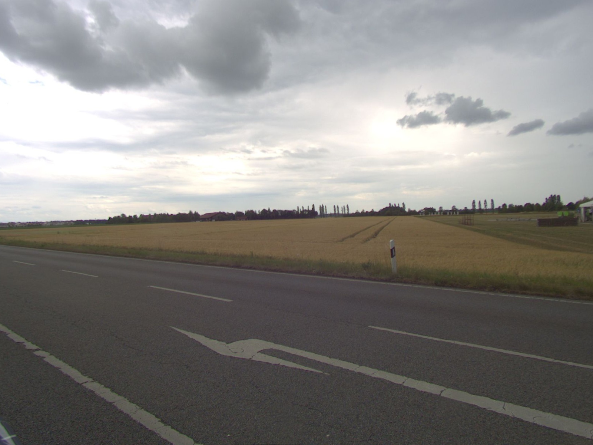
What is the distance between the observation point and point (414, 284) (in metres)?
9.20

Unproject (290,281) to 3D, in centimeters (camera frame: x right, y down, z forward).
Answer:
(-18, 156, 1004)

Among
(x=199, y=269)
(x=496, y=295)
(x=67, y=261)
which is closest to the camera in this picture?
(x=496, y=295)

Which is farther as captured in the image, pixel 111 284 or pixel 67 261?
pixel 67 261

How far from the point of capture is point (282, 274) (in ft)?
37.9

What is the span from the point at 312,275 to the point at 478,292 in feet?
14.6

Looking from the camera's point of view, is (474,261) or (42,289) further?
(474,261)

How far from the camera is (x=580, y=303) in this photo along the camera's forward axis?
7078 millimetres

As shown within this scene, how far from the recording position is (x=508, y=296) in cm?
762

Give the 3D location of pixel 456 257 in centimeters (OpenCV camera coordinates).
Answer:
(685, 148, 1645)

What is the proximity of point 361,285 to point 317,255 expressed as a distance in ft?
28.9

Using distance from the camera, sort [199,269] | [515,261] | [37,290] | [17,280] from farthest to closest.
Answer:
[515,261] → [199,269] → [17,280] → [37,290]

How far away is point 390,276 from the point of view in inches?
388

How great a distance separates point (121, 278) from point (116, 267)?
3907mm

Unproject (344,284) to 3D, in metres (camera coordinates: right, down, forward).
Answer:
(1.17, 1.49, 9.25)

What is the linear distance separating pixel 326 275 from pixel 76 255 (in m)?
17.2

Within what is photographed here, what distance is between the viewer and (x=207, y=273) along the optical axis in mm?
12130

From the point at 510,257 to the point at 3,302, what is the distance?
16.4 meters

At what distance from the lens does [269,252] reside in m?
19.6

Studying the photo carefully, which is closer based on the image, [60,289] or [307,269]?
[60,289]

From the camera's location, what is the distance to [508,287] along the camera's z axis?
829 centimetres

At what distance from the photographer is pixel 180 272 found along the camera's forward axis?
12.4 meters

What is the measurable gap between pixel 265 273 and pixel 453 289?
18.3ft
